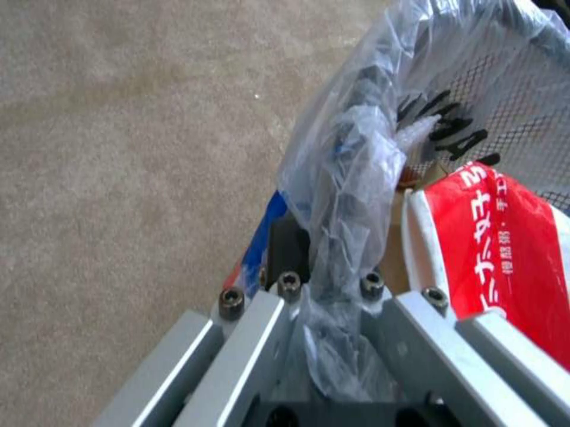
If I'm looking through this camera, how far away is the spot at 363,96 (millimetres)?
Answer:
105 millimetres
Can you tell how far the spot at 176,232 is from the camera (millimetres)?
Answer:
482 millimetres
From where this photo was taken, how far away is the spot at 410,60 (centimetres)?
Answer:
11.8 centimetres
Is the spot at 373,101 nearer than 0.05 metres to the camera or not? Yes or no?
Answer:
no
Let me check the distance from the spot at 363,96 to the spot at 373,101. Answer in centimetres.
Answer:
0.4 centimetres
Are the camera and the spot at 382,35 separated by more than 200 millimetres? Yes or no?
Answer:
no
